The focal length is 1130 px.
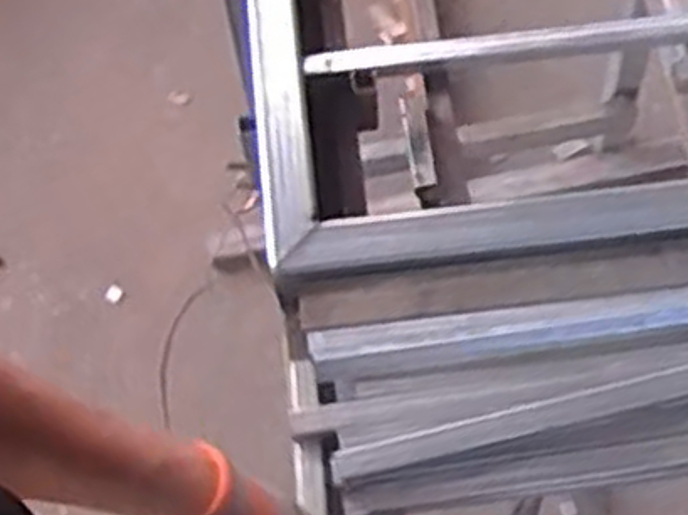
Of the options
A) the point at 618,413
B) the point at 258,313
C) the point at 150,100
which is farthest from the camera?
the point at 150,100

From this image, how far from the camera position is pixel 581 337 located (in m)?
0.841

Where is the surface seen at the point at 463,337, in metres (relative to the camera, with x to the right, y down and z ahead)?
(0.090, 0.060, 0.847)

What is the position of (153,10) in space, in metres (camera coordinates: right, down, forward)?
(-0.364, -0.472, 2.152)

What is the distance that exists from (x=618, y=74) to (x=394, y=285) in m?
0.949

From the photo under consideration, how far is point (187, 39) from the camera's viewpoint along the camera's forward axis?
82.61 inches

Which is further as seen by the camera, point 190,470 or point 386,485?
point 386,485

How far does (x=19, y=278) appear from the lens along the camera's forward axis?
1.912 metres

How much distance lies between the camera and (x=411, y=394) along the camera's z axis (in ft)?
2.745

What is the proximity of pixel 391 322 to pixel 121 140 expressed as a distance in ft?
4.184

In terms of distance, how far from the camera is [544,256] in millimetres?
869

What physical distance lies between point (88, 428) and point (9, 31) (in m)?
1.727

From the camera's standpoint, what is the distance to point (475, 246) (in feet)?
2.844

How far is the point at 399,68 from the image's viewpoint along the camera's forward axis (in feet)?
3.169

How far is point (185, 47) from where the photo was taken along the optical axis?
2.094 metres

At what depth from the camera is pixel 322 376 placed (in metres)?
0.843

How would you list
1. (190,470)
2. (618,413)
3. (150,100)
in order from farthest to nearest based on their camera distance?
(150,100), (618,413), (190,470)

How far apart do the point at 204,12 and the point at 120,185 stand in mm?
383

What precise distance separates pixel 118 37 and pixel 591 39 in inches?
53.01

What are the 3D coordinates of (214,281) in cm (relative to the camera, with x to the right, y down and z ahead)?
(-21.4, 4.0, 186.2)

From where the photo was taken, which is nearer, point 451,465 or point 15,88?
point 451,465

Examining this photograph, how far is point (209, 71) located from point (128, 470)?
153.8cm

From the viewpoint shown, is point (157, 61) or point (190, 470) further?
point (157, 61)
